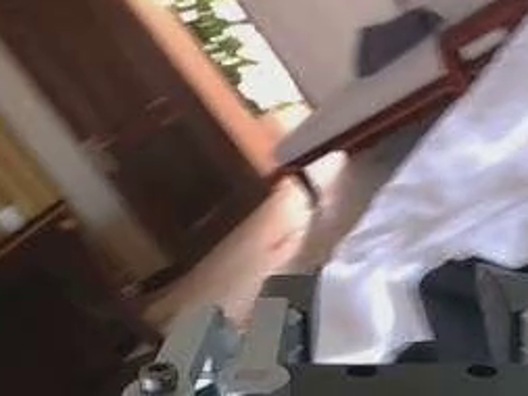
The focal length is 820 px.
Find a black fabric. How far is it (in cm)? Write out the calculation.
Position in the image: (393, 38)
Edge pixels: (356, 59), (428, 11)
Span in pixels = √((428 − 356)² + (59 − 11)²) = 87 px
True span ≈ 43.9 cm
Depth = focal length × true span / span in pixels = 820 × 43.9 / 87 = 413.8 cm
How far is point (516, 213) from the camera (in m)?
0.52
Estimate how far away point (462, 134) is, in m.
0.77
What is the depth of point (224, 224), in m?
5.13
